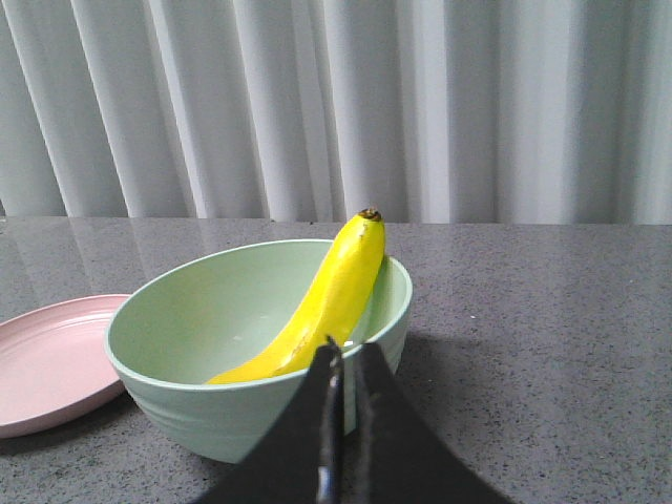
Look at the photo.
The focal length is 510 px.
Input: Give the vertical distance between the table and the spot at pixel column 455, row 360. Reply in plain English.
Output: The spot at pixel column 455, row 360 is 0 millimeters above the table.
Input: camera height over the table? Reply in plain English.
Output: The camera is 245 millimeters above the table.
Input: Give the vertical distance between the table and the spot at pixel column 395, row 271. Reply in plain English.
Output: Relative to the table, the height of the spot at pixel column 395, row 271 is 93 millimeters.
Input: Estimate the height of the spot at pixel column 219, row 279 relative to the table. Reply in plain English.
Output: Measured up from the table, the spot at pixel column 219, row 279 is at 78 millimeters.
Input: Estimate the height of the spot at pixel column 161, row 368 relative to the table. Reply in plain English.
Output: Measured up from the table, the spot at pixel column 161, row 368 is at 47 millimeters.
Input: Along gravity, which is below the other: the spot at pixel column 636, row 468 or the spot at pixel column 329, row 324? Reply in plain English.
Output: The one that's lower is the spot at pixel column 636, row 468.
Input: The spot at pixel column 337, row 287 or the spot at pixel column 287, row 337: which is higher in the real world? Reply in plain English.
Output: The one that's higher is the spot at pixel column 337, row 287.
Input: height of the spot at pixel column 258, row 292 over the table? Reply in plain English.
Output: The spot at pixel column 258, row 292 is 61 millimeters above the table.
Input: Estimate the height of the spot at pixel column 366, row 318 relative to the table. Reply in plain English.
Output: Relative to the table, the height of the spot at pixel column 366, row 318 is 56 millimeters.
